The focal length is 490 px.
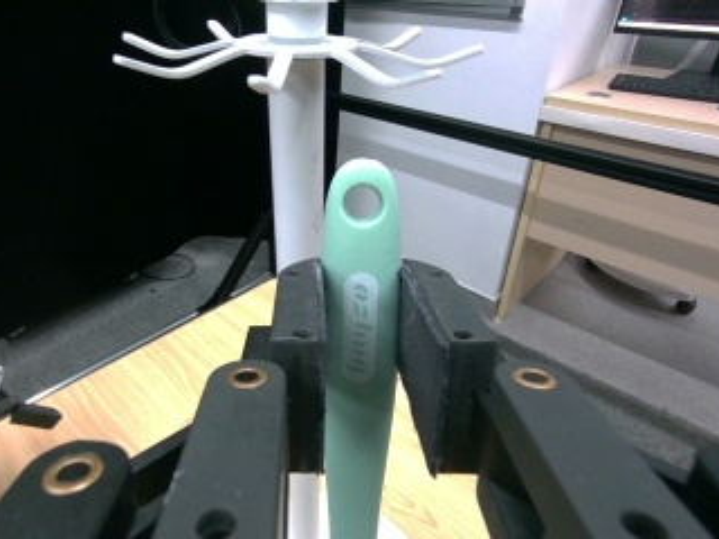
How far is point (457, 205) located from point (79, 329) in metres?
1.281

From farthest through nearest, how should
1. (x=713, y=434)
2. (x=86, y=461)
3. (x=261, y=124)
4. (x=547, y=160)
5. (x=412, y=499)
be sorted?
(x=261, y=124) > (x=713, y=434) > (x=547, y=160) > (x=412, y=499) > (x=86, y=461)

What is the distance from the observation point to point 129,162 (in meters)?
1.428

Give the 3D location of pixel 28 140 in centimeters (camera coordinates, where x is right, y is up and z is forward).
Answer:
(-84.7, 33.1, 117.4)

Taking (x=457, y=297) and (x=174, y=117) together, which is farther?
(x=174, y=117)

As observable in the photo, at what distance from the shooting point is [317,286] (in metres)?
0.093

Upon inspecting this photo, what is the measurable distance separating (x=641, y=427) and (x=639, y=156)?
2.304ft

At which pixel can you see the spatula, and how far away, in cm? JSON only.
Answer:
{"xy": [360, 337], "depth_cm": 10.8}

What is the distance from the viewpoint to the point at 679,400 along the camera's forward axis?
4.692ft

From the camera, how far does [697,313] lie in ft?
5.844

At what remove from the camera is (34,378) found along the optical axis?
4.296 feet

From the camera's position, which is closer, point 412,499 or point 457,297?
point 457,297

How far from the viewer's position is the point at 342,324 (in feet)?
0.354

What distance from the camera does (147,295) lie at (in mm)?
1673

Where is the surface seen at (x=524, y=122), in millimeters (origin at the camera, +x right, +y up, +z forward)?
(444, 399, 1361)

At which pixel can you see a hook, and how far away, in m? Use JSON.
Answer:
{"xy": [277, 70], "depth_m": 0.133}

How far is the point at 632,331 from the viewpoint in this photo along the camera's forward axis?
168.3 centimetres

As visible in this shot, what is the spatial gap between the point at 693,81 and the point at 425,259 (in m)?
0.904

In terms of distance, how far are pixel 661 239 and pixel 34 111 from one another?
162.5 centimetres
